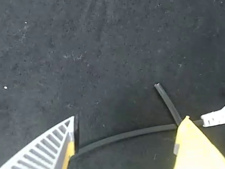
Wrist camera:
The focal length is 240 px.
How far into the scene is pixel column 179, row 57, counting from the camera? 18.9 cm.
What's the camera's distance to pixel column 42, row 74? 17.4 cm.
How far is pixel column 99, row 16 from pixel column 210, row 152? 12.2 cm.
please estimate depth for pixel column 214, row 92 19.2 cm.
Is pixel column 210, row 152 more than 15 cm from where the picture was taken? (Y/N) N.
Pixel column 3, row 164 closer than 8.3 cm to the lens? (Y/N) N.
